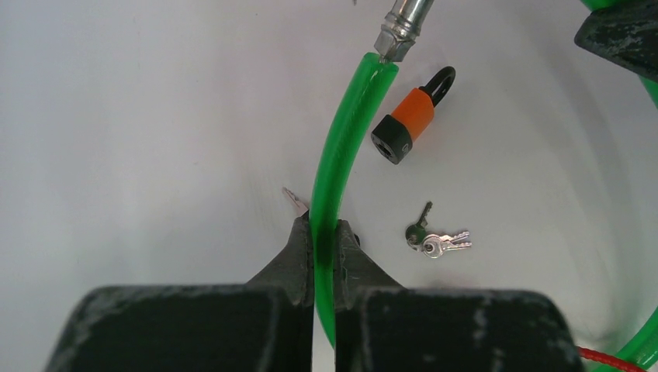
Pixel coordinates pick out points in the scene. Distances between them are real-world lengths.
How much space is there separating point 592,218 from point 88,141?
471 millimetres

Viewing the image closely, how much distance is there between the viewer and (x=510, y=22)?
236 mm

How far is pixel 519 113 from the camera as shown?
227 millimetres

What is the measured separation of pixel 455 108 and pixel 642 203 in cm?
12.5

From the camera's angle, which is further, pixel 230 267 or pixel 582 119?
pixel 230 267

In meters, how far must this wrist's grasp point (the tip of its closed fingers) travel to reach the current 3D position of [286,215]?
0.131

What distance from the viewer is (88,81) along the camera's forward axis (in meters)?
0.384

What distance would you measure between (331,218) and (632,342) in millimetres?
197

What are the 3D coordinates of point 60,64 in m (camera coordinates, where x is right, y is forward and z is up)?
(-0.333, 0.406, 0.150)

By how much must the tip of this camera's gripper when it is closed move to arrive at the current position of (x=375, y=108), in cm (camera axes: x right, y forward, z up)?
(1.7, -4.4, 4.3)

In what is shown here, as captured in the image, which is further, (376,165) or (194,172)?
(194,172)

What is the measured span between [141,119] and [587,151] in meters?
0.390

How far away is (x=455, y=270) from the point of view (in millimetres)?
227

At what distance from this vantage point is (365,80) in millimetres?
100

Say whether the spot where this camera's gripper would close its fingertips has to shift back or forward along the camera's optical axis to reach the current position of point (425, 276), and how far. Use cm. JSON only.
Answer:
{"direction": "forward", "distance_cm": 8.3}

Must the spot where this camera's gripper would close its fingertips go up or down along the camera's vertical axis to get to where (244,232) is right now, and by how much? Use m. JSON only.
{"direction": "down", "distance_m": 0.022}

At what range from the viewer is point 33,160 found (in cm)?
39.9

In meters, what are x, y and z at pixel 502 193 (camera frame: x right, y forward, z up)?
(0.115, 0.223, -0.004)

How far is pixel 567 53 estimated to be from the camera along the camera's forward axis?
0.727ft

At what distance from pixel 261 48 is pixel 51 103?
29.3cm

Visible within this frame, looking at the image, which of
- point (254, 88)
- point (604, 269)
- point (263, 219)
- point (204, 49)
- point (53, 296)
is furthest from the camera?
point (53, 296)

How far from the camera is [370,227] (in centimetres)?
25.1

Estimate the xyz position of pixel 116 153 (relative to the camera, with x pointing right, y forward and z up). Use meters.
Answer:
(-0.229, 0.352, 0.035)

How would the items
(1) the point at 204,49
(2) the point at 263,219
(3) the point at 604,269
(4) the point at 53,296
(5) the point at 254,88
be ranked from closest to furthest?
(3) the point at 604,269, (2) the point at 263,219, (5) the point at 254,88, (1) the point at 204,49, (4) the point at 53,296

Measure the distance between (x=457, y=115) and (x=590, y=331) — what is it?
158mm

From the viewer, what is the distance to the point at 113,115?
1.188ft

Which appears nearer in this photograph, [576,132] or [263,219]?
[576,132]
